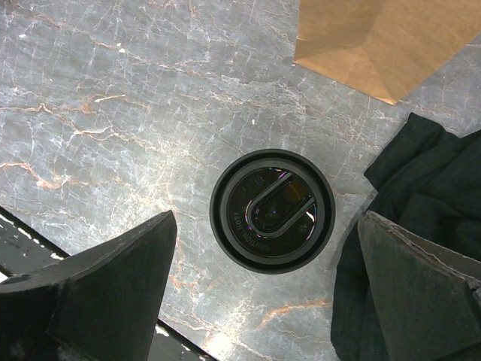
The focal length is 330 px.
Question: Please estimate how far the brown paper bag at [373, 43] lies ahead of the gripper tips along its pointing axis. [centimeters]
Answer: Around 17.0 cm

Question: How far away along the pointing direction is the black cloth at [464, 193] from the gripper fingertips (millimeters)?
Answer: Around 103 mm

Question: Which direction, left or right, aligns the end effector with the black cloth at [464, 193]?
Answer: Right

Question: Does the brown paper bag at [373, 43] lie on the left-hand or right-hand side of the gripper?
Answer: Right

